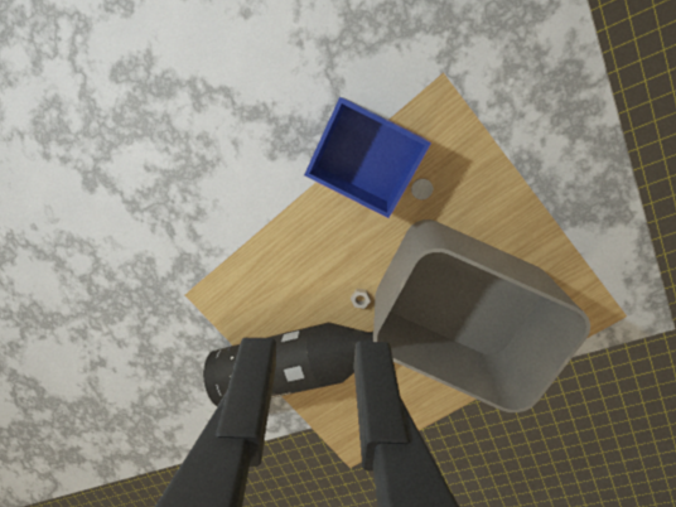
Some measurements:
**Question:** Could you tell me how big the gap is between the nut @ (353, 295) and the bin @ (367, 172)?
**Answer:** 101 mm

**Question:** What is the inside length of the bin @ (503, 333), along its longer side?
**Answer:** 157 mm

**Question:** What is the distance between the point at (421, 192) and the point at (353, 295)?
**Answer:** 136 mm

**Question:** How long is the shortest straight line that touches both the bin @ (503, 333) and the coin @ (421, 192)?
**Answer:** 22 mm

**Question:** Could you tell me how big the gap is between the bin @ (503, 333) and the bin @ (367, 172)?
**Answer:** 33 mm

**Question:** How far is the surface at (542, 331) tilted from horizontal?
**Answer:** 90 deg

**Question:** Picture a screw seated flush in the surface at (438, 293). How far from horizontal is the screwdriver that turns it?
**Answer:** 90 deg

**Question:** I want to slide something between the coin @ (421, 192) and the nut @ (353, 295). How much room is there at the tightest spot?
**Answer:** 118 mm

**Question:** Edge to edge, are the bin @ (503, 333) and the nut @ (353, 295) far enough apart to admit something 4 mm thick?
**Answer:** yes

